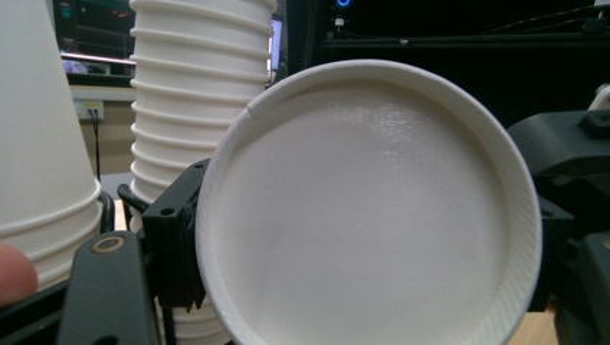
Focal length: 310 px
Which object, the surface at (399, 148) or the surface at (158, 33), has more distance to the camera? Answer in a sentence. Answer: The surface at (158, 33) is farther.
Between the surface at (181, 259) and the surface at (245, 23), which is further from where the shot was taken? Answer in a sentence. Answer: The surface at (245, 23) is deeper.
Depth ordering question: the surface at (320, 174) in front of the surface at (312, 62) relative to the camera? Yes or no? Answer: Yes
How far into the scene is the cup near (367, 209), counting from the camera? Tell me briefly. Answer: Depth: 7.7 cm.
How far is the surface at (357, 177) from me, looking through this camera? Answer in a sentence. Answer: It's roughly 7.8 cm from the lens.
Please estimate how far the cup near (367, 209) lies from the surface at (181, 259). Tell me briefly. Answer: Straight line: 4.6 cm.
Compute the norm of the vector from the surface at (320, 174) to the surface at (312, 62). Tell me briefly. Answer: Estimated: 154.7 cm.
